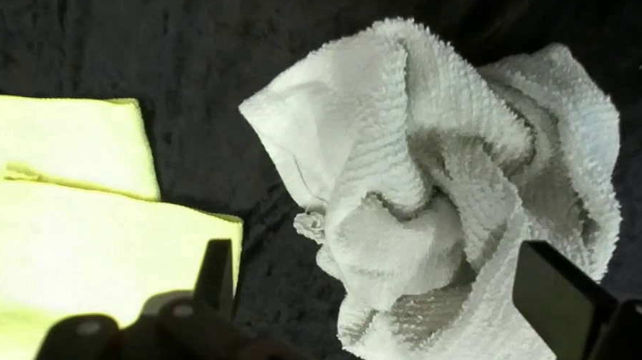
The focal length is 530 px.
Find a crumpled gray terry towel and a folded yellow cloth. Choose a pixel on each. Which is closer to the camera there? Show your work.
Crumpled gray terry towel: at (425, 210), depth ~ 23.2 cm
Folded yellow cloth: at (42, 246), depth ~ 34.0 cm
Comparison: 23.2 < 34.0
Answer: crumpled gray terry towel
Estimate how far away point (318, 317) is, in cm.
35.2
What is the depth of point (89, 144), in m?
0.31
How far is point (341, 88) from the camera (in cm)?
24.1
